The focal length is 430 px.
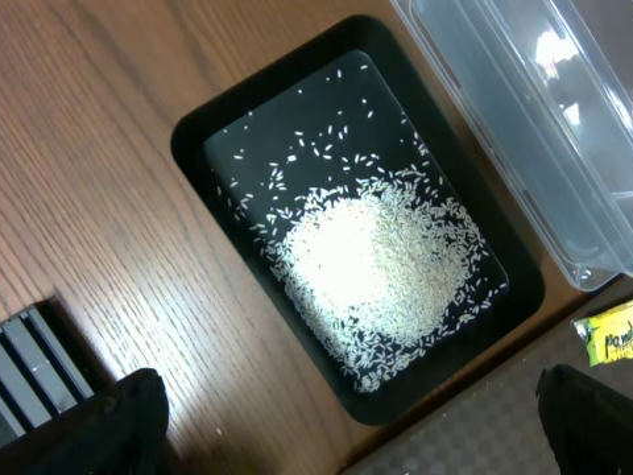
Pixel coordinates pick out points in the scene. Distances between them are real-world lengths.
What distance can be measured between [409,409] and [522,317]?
0.126 m

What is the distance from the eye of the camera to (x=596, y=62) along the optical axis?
1.174ft

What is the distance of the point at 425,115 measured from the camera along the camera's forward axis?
1.160ft

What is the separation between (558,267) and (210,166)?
31.2 centimetres

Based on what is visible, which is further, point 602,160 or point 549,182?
point 602,160

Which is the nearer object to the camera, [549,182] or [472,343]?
[549,182]

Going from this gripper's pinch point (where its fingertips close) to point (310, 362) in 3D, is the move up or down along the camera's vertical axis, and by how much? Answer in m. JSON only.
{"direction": "down", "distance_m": 0.069}

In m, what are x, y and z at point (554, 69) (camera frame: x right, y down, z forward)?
(0.212, -0.150, 0.363)

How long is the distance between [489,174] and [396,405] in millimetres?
213

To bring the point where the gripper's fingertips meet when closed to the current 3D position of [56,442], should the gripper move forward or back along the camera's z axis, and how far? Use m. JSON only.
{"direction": "back", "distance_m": 0.030}

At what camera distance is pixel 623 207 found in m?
0.368

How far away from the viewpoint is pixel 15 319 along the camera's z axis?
0.320 m

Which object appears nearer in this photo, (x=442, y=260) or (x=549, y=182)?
(x=549, y=182)

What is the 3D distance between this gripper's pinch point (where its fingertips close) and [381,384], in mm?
280

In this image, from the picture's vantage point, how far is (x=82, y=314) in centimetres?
34.1

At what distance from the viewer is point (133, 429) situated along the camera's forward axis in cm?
8.4

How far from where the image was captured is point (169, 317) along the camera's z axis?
1.134ft

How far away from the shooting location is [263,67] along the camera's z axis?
1.136 ft

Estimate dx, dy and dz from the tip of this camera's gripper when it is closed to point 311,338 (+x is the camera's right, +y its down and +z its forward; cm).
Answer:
(-1.0, 4.9, 25.7)

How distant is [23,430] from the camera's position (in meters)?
0.320

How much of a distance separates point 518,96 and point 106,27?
0.315 m

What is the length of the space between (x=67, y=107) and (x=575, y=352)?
1.542 feet

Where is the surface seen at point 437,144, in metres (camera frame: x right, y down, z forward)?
(0.103, -0.079, 0.356)

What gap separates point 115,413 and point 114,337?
0.968 feet

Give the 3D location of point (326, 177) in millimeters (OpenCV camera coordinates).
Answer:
(9, -49, 353)
